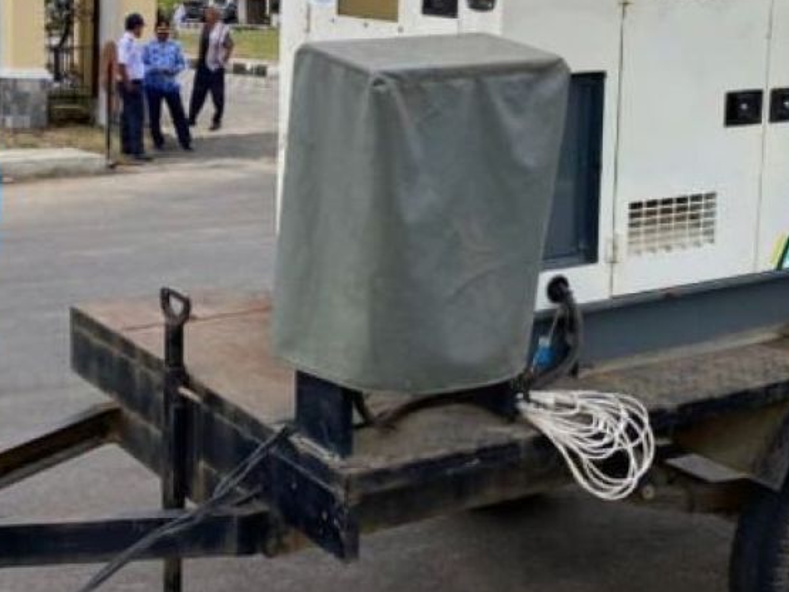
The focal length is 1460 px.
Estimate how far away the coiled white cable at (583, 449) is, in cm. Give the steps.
Opposite edges: (520, 416), (649, 416)
Real size ≈ 29.5 cm
Size in pixels = 649 − 520 = 129 px
Depth = focal length × real size ÷ size in pixels = 1460 × 29.5 ÷ 129 = 333.9 cm
